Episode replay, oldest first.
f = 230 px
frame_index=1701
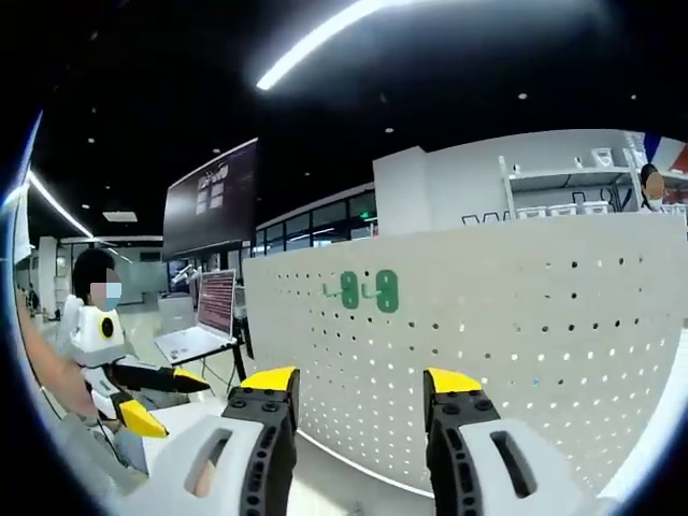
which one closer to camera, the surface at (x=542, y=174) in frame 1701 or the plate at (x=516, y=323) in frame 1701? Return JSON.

{"value": "plate at (x=516, y=323) in frame 1701"}

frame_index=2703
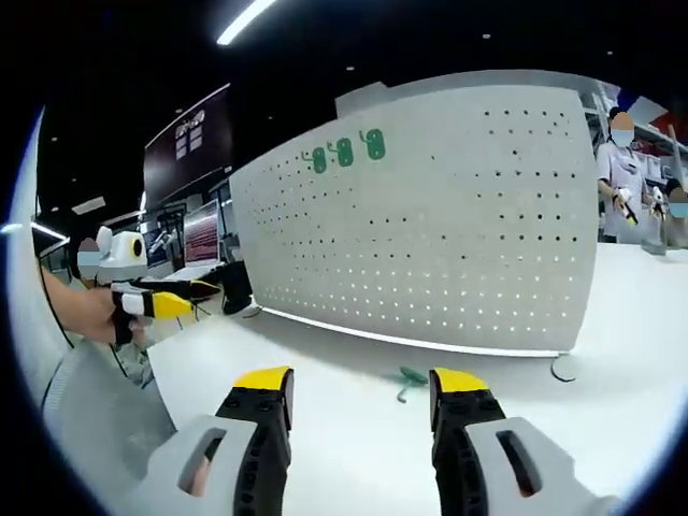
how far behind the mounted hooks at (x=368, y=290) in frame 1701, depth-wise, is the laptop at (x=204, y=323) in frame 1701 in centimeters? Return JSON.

{"value_cm": 52.3}

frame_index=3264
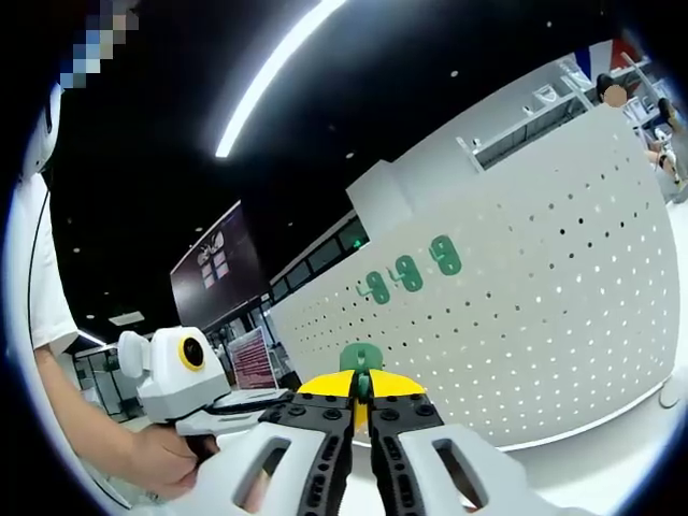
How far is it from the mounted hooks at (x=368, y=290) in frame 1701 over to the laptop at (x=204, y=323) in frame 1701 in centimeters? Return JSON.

{"value_cm": 85.9}

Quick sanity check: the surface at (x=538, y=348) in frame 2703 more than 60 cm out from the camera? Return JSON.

{"value": false}

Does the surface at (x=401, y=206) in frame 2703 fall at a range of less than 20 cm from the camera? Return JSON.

{"value": false}

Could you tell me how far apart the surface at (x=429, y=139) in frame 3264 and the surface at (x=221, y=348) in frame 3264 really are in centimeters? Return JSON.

{"value_cm": 472.3}

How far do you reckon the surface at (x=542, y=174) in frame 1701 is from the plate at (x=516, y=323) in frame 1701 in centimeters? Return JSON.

{"value_cm": 214.7}

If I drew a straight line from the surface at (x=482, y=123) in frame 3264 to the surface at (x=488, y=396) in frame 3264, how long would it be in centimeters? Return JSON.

{"value_cm": 292.5}

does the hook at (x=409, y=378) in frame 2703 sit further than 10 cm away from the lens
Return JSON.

{"value": true}

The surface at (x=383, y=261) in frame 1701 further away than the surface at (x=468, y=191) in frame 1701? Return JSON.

{"value": false}

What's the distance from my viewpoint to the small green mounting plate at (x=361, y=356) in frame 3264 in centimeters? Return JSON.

{"value_cm": 12.2}

